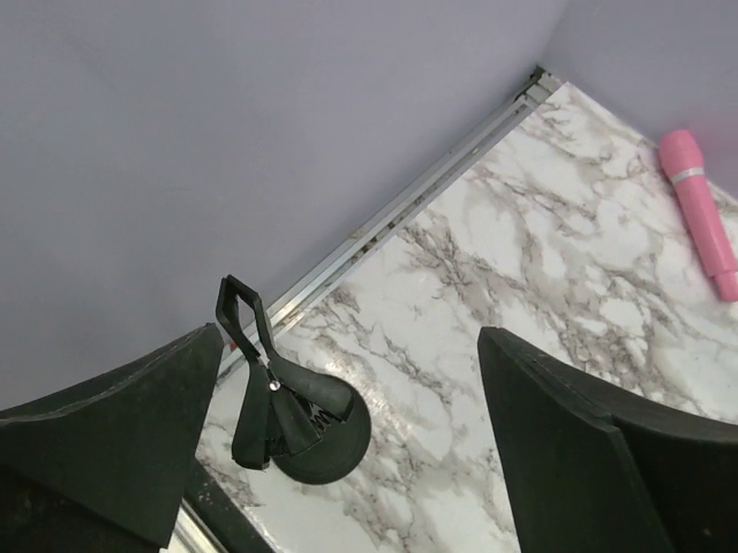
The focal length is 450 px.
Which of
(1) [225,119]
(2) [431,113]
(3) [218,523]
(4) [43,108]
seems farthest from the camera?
(2) [431,113]

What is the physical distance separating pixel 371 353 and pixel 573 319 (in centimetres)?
24.3

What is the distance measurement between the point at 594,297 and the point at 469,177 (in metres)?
0.216

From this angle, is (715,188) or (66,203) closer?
(66,203)

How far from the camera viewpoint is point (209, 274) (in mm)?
388

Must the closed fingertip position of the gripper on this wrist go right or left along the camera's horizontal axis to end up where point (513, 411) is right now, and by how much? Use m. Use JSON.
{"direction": "right", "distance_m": 0.042}

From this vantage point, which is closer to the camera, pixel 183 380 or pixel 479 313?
pixel 183 380

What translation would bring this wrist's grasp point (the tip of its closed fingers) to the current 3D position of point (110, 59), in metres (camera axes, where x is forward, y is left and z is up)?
(0.046, 0.108, 0.116)

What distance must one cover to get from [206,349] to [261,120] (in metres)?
0.209

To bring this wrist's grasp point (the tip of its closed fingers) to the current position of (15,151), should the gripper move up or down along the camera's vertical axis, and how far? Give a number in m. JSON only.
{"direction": "up", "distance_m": 0.075}

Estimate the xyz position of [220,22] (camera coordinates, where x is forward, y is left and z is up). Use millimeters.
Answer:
(223, 76, 130)

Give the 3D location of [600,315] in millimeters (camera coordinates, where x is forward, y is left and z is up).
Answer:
(538, -273, -40)

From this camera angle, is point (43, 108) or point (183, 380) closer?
point (183, 380)

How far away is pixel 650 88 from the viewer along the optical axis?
59.8 centimetres

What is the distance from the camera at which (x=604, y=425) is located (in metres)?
0.072

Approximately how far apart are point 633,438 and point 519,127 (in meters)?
0.638

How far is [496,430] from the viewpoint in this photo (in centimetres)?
13.0

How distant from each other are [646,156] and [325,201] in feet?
1.556

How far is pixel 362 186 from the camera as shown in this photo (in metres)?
0.499

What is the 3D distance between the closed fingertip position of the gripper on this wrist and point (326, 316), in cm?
37.0

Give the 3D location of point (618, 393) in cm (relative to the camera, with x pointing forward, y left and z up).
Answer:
(9.0, -4.9, -2.2)

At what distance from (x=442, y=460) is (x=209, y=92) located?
399 millimetres

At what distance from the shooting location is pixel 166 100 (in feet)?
0.758

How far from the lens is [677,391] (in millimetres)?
510

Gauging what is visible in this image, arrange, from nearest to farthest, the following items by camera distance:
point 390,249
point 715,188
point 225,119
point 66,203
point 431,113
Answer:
point 66,203, point 225,119, point 431,113, point 390,249, point 715,188

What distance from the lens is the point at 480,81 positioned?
21.70 inches

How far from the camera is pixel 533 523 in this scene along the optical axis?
0.102 metres
